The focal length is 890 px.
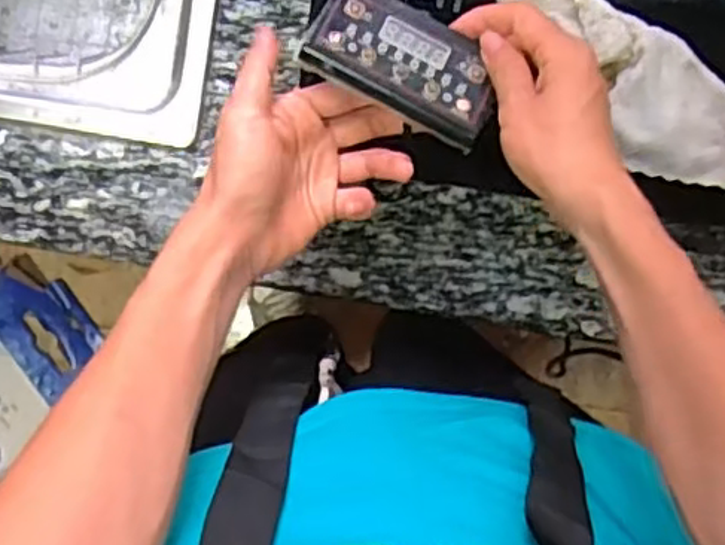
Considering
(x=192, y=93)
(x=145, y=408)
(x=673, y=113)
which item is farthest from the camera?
(x=192, y=93)

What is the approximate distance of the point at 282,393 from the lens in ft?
1.782

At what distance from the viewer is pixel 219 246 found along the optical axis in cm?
46.7

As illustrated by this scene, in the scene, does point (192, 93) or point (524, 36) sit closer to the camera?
point (524, 36)

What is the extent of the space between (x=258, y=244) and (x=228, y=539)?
0.534ft

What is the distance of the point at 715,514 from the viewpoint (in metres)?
0.357

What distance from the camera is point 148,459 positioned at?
39.2 centimetres

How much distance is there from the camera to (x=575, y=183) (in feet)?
1.444

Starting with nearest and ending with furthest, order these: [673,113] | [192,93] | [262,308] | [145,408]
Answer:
[145,408], [673,113], [192,93], [262,308]

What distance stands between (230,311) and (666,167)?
28.4cm

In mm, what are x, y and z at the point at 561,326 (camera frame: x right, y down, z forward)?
(141, 38, 629)

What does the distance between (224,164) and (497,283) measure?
0.240m

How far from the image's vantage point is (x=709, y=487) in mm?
361

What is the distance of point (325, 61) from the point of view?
19.38 inches

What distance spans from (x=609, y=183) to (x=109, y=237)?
14.02 inches

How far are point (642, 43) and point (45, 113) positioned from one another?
0.398 m

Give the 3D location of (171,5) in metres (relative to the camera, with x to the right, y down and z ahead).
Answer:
(-0.133, -0.187, 0.623)

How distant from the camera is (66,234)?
0.625 metres

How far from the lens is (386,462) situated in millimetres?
460

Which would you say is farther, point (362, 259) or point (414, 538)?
point (362, 259)

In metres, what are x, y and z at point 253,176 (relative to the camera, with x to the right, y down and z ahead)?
(-0.058, -0.051, 0.472)

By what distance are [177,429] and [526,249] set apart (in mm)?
303

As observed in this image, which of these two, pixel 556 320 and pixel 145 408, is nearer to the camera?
pixel 145 408
